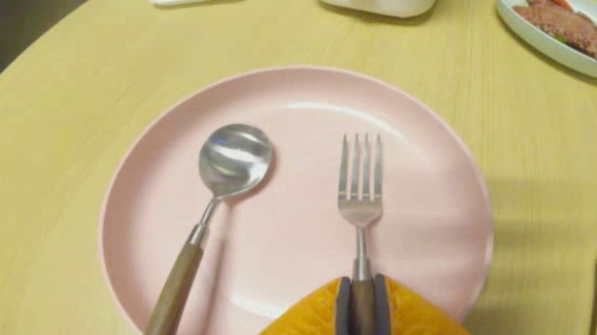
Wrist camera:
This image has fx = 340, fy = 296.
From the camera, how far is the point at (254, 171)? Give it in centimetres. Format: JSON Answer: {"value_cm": 21.1}
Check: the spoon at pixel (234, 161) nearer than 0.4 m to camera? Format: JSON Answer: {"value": true}
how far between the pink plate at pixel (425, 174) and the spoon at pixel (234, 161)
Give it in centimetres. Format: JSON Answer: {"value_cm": 11.7}
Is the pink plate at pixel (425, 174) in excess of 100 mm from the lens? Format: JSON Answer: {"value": true}
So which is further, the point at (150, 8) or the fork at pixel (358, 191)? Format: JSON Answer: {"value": "point at (150, 8)"}
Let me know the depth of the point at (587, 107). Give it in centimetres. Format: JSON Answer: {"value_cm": 22.2}
